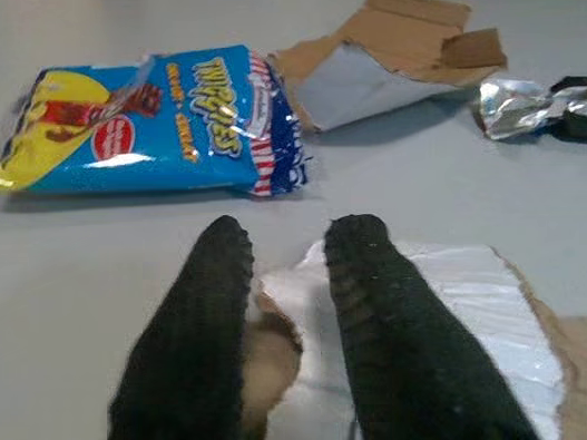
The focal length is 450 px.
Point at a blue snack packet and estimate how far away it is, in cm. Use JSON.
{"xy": [148, 119], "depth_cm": 20.8}
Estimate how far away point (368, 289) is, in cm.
7.4
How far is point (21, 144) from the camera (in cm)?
20.5
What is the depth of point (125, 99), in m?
0.224
